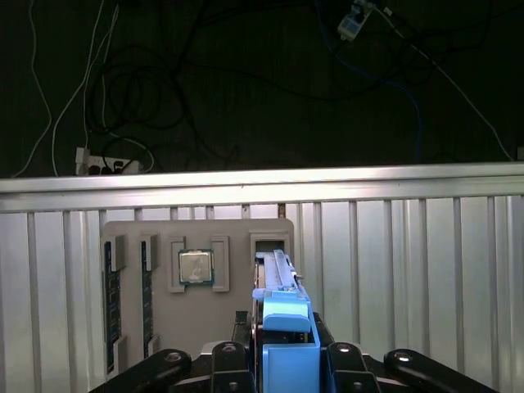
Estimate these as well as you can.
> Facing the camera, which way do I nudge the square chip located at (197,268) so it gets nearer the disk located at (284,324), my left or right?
left
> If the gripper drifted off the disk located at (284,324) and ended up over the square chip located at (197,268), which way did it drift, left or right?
left
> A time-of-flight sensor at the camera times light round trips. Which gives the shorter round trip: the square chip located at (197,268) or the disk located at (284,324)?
the disk
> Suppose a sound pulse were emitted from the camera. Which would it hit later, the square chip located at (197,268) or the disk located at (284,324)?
the square chip
